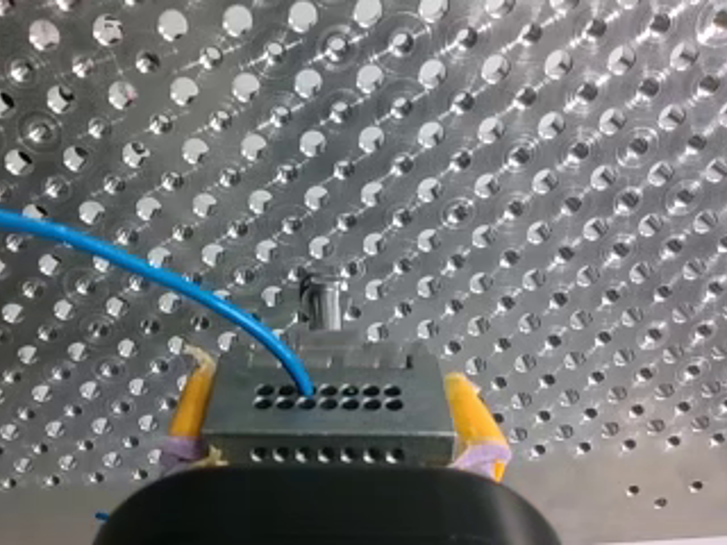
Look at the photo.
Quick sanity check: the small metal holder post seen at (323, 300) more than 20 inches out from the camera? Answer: No.
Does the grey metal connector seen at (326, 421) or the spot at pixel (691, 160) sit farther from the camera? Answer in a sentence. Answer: The spot at pixel (691, 160), it's more distant.
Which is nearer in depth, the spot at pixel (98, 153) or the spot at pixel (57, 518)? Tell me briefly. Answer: Closer: the spot at pixel (98, 153)
